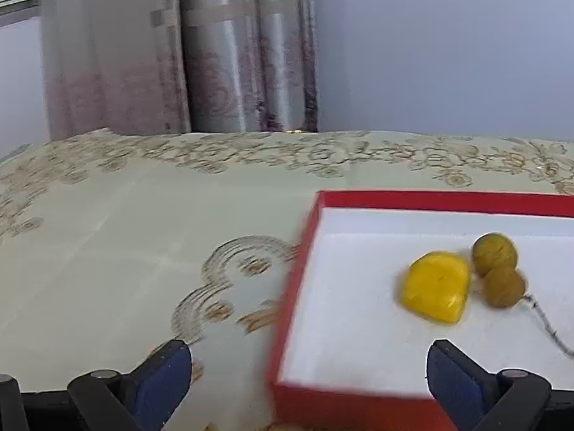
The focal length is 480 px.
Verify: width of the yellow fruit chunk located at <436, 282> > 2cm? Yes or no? yes
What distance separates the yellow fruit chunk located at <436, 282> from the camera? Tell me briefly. About 27.0cm.
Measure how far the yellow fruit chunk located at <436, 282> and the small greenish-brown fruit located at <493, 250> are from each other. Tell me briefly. roughly 5.0cm
